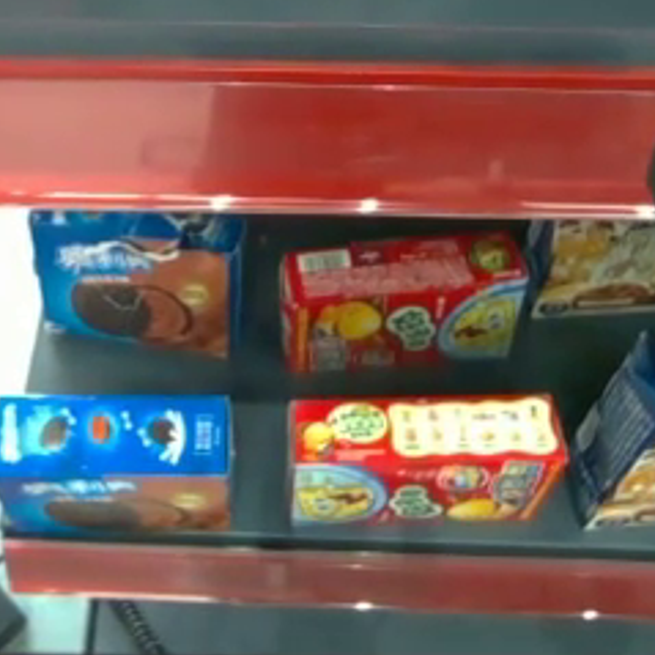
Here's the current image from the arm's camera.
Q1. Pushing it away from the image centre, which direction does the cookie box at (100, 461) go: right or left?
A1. left

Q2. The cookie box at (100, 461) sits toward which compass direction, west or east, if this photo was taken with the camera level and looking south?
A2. east

